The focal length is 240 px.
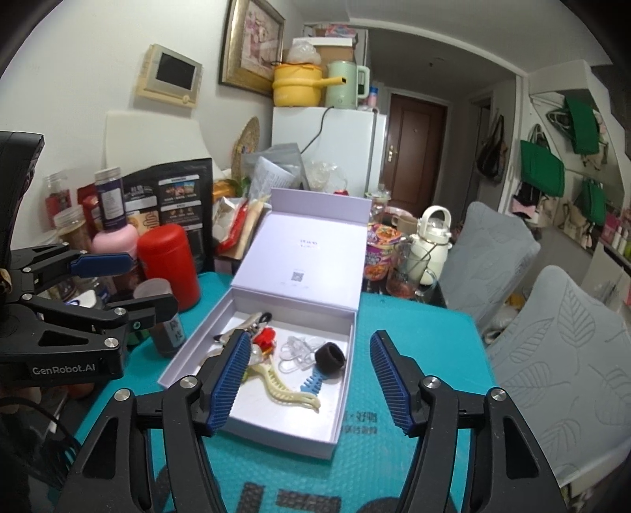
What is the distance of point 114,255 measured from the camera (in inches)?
6.00

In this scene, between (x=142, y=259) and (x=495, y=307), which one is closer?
(x=142, y=259)

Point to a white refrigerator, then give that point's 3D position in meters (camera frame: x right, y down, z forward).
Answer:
[327,150], at (0.074, -0.515, 0.962)

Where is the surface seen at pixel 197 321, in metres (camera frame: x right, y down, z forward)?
(-0.204, 0.095, 0.402)

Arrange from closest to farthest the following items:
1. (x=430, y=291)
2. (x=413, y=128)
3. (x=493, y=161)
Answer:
(x=430, y=291) < (x=493, y=161) < (x=413, y=128)

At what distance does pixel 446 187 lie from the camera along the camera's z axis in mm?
2996

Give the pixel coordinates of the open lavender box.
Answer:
(258, 425)

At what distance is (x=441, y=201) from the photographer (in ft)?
10.49

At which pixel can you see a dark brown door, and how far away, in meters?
(415,145), 3.160 meters

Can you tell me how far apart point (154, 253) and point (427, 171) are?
3930 millimetres

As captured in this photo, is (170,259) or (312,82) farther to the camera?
(312,82)

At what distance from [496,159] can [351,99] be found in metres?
1.51

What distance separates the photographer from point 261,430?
0.21 metres

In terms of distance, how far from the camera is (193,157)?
0.59m

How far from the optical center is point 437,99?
2574 mm

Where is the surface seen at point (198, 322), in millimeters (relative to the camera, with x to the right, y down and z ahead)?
(-200, 96, 400)

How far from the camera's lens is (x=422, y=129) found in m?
3.00

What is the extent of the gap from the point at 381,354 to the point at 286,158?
623 mm

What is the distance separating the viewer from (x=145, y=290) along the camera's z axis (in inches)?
11.22

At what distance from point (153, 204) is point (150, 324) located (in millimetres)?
399

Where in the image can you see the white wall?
[98, 59]
